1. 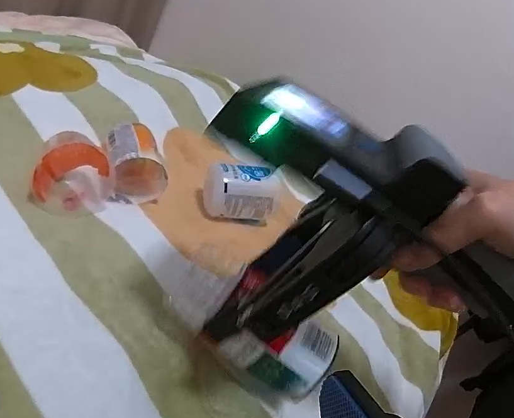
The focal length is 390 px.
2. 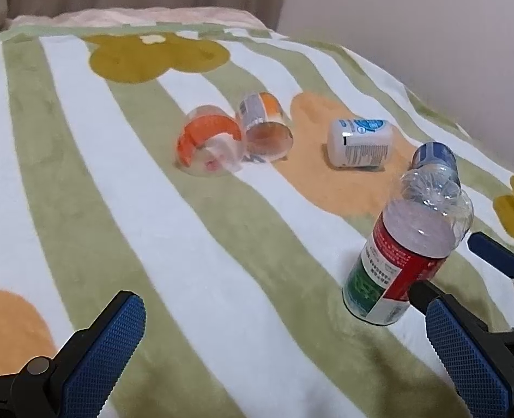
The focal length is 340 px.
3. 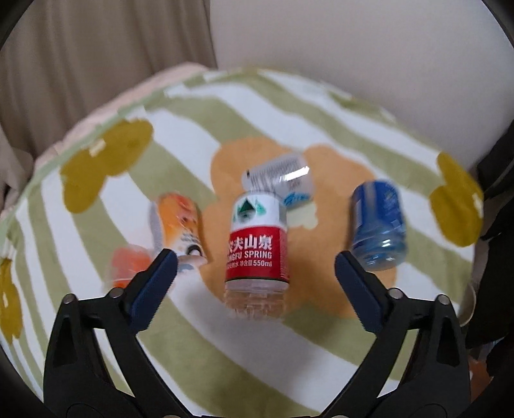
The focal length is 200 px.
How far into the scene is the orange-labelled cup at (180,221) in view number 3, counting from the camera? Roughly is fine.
around 20 cm

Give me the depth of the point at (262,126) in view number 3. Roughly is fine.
around 34 cm

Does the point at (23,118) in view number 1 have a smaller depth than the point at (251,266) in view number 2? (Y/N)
N

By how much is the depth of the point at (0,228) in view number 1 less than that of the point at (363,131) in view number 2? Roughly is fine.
14 cm

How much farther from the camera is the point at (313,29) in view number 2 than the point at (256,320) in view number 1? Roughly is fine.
78 cm

